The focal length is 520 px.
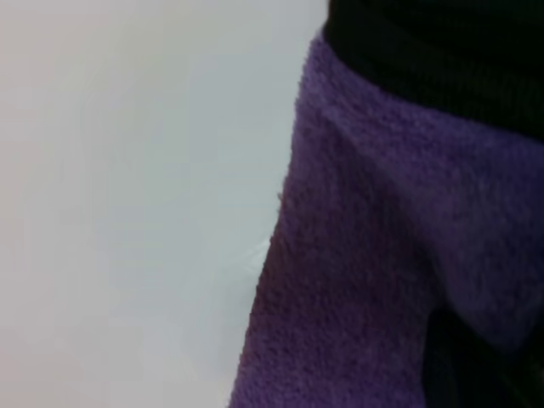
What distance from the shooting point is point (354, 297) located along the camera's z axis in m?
0.126

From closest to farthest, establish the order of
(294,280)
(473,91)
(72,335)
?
(473,91) < (294,280) < (72,335)

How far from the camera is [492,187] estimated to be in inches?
4.18

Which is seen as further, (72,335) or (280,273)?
(72,335)

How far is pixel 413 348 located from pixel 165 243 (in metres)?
0.069

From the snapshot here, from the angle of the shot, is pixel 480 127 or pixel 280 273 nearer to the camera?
pixel 480 127

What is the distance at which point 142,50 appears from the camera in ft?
0.402

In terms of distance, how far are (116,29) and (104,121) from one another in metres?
0.023

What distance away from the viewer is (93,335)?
0.160 meters

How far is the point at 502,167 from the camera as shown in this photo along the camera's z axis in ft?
0.347

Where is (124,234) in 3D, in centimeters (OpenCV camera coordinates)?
(-3.9, 0.7, 14.3)

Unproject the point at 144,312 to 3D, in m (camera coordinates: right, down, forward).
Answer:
(-0.036, 0.030, 0.151)

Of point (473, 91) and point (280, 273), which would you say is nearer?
point (473, 91)

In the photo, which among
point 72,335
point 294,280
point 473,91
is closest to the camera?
point 473,91

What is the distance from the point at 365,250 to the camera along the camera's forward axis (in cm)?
12.3

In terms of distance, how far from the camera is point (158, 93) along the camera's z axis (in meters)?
0.125

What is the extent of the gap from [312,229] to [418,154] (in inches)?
1.20

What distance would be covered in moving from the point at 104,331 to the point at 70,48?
0.082 m

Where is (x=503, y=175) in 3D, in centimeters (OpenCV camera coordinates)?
(4.8, -0.7, 10.6)

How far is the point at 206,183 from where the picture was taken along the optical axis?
0.428 feet

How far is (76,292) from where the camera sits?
155 millimetres
